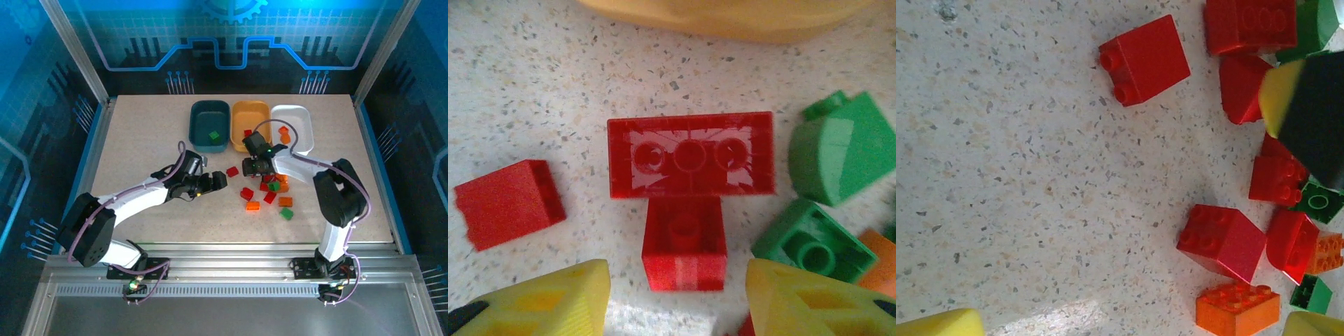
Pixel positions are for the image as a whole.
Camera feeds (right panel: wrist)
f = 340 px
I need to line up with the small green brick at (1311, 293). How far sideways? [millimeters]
Best guess: 156 millimeters to the right.
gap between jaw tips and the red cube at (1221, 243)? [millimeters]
approx 103 millimeters
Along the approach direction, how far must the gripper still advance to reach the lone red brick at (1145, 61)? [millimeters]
105 millimeters in the pointing direction.
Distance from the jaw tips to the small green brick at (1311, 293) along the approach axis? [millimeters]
159 millimeters.
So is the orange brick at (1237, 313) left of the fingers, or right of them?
Right, judging by the image.
